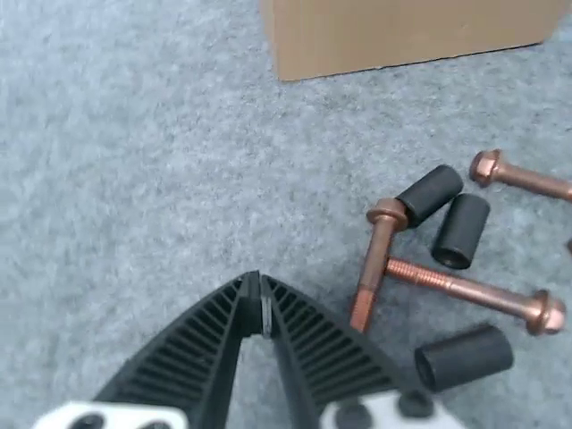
[request] Please estimate how far point (x=377, y=313) lies from point (x=188, y=29). In millimeters, please. No need to be exact.
[reply] Roughly 244 mm in a straight line.
[request] Please estimate how far point (x=151, y=382) lies from point (x=130, y=25). In millimeters, please. No need to be exact.
[reply] Roughly 296 mm in a straight line.
[request] Please estimate how far point (x=239, y=73) lies from point (x=568, y=214). In millimeters, please. No need to be exact.
[reply] Roughly 211 mm in a straight line.
[request] Along the viewing direction, how far away is point (x=513, y=408), in millimeters? No need to be exact.
[reply] The depth is 164 mm.
[request] In this picture, how far from the camera is point (x=568, y=214), in millimeters? No need to be exact.
[reply] Approximately 209 mm.
[request] quick q: point (x=377, y=313) under 300 mm from the cam?
[reply] Yes.
